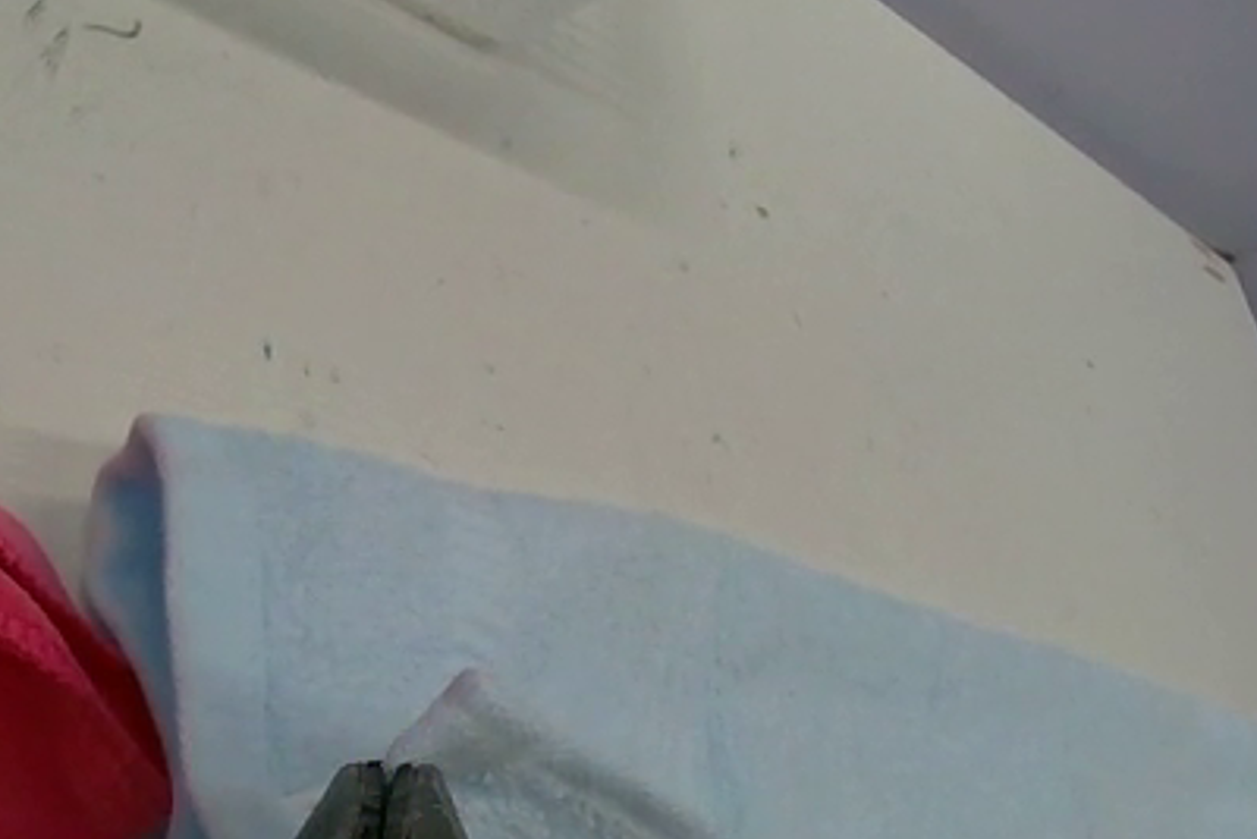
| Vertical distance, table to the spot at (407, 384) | 0 millimetres |
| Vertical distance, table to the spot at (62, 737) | 22 millimetres |
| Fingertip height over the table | 93 millimetres |
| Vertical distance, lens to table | 213 millimetres |
